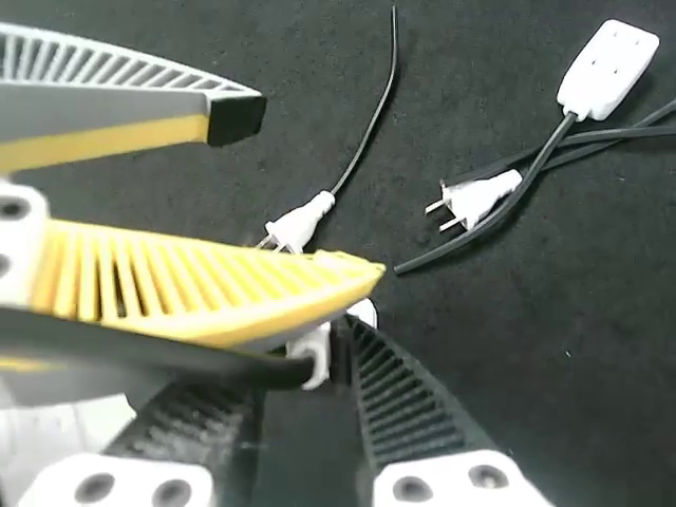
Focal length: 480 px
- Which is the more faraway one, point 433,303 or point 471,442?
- point 433,303
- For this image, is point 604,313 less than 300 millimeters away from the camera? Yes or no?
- yes
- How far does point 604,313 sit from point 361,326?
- approximately 148 millimeters
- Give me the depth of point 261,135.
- approximately 288 millimeters
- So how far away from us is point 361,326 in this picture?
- approximately 121 millimeters
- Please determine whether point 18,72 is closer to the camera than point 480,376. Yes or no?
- yes
